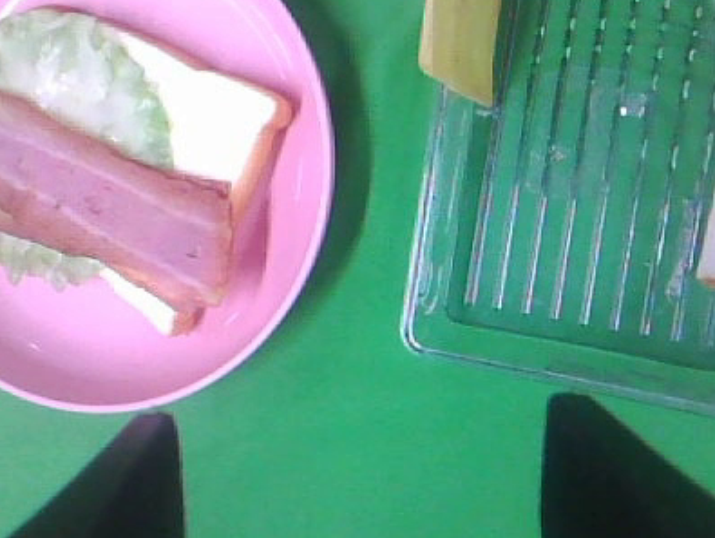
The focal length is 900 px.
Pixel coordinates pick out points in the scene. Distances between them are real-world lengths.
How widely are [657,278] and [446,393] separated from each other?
0.093 metres

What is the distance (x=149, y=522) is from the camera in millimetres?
103

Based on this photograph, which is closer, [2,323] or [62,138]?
[62,138]

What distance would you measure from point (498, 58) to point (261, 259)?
126mm

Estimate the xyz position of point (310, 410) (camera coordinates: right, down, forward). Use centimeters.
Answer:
(-2.0, 5.9, 38.0)

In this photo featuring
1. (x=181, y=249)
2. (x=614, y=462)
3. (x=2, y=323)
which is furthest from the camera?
(x=2, y=323)

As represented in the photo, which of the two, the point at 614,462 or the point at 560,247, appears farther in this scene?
the point at 560,247

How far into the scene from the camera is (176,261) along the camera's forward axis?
1.184 feet

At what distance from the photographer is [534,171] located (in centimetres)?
35.0

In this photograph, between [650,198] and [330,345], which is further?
[330,345]

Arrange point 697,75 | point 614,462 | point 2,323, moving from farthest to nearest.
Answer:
point 2,323
point 697,75
point 614,462

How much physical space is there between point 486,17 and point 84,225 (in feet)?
0.586

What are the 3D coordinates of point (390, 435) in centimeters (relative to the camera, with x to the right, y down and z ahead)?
(1.3, 6.8, 37.1)

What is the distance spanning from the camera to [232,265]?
37.8 centimetres

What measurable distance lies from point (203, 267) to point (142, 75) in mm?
82

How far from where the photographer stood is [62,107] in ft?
1.224

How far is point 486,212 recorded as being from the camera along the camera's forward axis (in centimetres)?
35.5

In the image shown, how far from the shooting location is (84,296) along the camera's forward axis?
39.9 cm

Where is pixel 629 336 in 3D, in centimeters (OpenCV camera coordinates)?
(10.2, 2.5, 34.5)

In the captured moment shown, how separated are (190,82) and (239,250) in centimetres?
7.2

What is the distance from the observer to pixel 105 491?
0.310ft

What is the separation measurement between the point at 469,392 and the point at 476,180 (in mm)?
84

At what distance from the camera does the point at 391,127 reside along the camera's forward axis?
365 millimetres
